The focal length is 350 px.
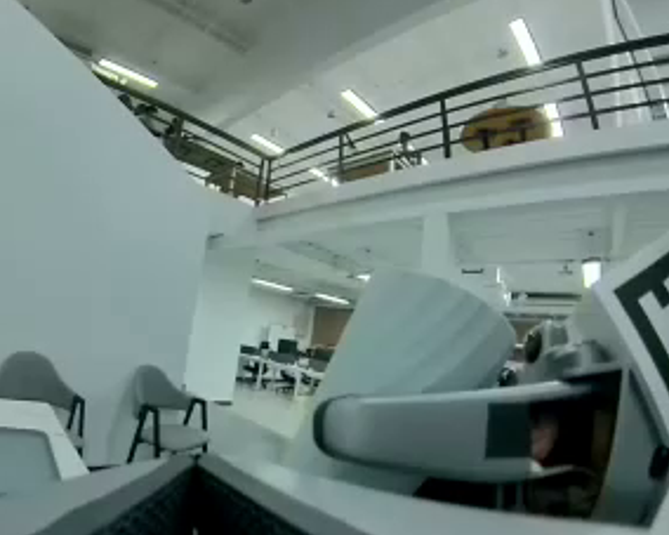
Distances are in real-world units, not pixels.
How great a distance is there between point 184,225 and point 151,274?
0.435 m

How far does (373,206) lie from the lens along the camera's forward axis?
154.60 inches

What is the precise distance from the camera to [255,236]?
4903 millimetres

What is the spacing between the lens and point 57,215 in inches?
61.20

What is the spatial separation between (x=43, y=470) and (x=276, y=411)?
5.240 metres

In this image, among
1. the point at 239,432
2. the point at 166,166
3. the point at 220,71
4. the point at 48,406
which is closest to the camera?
the point at 48,406

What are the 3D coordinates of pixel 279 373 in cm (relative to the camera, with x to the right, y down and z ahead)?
(-100.3, 209.0, 687.0)

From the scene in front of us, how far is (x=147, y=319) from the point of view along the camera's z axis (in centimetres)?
201.0

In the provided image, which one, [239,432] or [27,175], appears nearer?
[27,175]

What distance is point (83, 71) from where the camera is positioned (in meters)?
1.698

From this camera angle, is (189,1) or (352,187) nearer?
(352,187)

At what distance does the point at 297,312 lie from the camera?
7502 millimetres

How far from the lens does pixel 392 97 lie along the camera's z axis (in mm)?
7228

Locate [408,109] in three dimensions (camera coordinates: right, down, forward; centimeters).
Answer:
(94.8, -182.8, 426.3)

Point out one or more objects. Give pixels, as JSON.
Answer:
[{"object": "cup", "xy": [434, 347]}]

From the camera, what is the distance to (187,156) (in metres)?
4.390

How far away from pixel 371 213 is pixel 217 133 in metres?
2.290

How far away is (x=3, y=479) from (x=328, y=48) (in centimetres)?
593.1
